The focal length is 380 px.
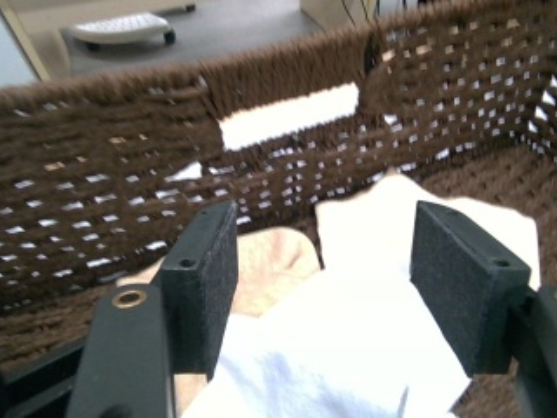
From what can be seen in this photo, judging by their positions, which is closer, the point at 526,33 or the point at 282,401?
the point at 282,401

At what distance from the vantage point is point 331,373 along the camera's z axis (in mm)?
128

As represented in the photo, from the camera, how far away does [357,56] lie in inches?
7.19

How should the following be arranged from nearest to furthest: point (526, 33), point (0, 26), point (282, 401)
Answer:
point (282, 401), point (526, 33), point (0, 26)

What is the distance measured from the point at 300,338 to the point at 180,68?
120mm

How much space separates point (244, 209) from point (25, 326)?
129 mm

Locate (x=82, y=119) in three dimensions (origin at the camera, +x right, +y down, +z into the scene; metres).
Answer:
(-0.080, -0.036, 0.155)

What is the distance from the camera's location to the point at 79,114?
0.153 meters

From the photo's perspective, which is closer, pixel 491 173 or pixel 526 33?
pixel 526 33

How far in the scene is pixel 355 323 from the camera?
6.74 inches

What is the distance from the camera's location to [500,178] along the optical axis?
0.253 meters

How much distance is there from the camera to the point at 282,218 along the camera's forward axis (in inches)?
9.18

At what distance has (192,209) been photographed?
0.664ft

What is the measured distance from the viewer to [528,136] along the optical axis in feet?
0.893

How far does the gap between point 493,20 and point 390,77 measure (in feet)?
0.213

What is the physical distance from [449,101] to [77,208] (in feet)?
0.699

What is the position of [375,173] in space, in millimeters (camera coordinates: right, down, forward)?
(62, -23, 241)

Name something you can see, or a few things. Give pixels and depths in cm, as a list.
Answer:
- basket [47,209]: 17.5 cm
- peach cloth [270,262]: 20.8 cm
